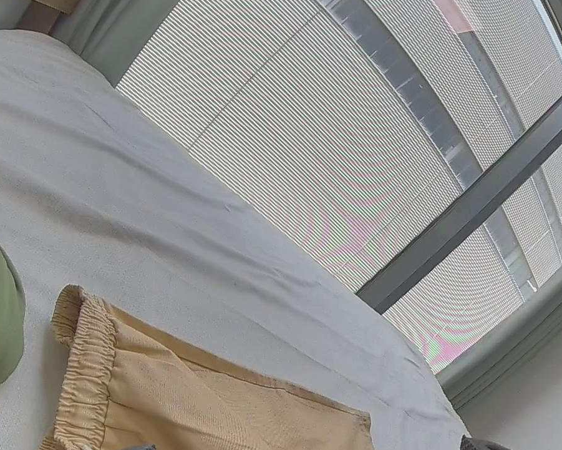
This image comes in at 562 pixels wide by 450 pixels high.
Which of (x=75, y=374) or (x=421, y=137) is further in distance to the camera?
(x=421, y=137)

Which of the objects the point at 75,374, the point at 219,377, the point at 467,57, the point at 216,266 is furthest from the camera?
the point at 467,57

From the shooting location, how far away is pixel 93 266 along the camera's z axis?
0.314m

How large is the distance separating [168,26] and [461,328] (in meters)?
1.911

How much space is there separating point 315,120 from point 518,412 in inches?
76.76

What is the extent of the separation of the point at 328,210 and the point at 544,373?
1658mm

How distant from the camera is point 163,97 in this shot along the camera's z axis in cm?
107.3

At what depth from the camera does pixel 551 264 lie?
149.8 cm

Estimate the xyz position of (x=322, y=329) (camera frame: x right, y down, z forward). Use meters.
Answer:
(0.092, 0.229, 0.682)

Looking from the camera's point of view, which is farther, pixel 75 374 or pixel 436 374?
pixel 436 374

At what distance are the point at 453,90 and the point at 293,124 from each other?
68.7cm

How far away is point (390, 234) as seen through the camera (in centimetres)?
143.0

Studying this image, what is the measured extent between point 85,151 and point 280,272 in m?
0.484

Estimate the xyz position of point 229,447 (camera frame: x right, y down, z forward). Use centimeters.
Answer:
(-3.6, 14.3, 17.9)

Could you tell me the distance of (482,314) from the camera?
1541 millimetres

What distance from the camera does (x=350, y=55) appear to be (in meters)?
1.122

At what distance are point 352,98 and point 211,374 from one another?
112.7cm

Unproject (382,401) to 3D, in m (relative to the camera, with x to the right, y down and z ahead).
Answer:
(0.215, 0.368, 0.595)

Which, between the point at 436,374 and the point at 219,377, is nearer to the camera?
the point at 219,377

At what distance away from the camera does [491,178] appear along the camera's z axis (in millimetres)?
1333

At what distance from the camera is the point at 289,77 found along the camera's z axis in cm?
112.4

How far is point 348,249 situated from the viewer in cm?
142.4

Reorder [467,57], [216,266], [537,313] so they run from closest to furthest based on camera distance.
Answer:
[216,266] < [467,57] < [537,313]
